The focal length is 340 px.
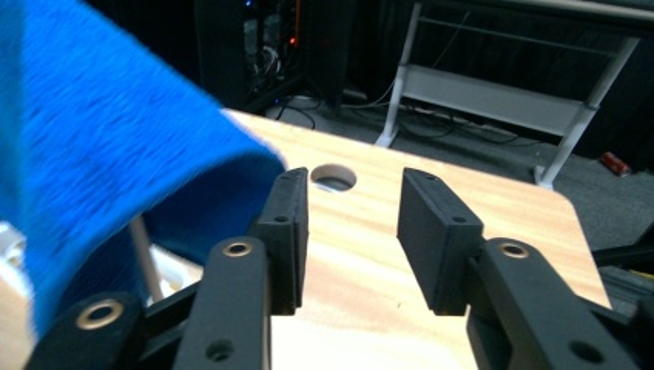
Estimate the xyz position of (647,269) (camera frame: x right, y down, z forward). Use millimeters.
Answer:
(1037, 268, 1074)

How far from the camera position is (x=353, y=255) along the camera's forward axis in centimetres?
28.2

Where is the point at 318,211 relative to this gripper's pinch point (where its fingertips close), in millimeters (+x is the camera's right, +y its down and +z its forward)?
(-16, 17, 208)

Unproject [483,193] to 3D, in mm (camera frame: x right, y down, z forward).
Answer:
(173, 8, 364)

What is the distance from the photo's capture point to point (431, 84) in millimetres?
1486

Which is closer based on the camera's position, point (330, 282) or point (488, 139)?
point (330, 282)

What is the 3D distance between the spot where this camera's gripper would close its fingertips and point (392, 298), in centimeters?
16.5

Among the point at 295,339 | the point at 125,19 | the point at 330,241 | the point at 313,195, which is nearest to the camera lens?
the point at 295,339

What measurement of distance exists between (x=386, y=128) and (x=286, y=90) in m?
0.63

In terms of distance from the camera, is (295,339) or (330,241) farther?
(330,241)

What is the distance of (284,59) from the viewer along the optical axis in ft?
6.17

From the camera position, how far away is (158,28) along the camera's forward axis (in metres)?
1.41

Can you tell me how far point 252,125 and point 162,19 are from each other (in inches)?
50.06

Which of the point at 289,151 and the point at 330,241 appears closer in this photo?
the point at 330,241

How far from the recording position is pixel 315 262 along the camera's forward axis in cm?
27.2

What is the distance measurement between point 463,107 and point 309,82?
2.946ft

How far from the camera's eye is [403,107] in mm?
1963

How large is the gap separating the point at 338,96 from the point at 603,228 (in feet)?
3.97

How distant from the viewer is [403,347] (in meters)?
0.22

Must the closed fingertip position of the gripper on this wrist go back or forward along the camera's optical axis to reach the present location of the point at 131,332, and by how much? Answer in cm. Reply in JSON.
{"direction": "back", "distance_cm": 5.7}

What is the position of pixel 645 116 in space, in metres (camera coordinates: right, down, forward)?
(1.489, -0.324, 1.548)

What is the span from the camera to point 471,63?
1713mm

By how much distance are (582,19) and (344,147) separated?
71.8 centimetres

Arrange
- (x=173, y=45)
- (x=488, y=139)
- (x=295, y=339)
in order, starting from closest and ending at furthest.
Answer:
(x=295, y=339) → (x=173, y=45) → (x=488, y=139)

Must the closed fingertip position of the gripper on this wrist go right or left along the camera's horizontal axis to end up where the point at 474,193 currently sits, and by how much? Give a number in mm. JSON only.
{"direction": "right", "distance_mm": 153}

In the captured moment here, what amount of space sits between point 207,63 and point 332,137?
4.374ft

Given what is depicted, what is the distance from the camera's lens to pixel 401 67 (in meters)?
1.45
